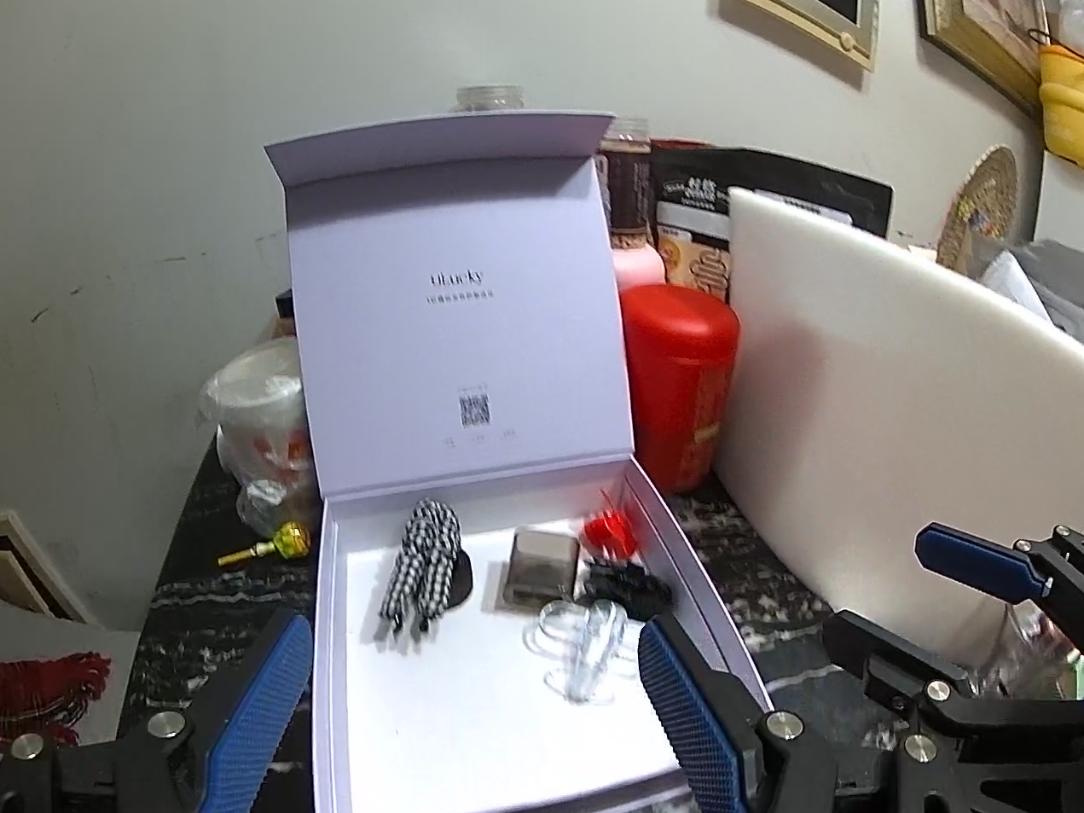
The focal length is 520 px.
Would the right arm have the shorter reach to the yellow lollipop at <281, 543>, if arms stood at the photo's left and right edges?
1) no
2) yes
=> 1)
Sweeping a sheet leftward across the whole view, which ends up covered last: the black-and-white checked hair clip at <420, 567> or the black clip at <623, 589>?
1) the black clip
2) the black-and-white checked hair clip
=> 2)
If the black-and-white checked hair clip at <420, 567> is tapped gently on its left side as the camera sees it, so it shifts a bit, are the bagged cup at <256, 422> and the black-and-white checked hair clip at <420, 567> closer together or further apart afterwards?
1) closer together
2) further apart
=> 2)
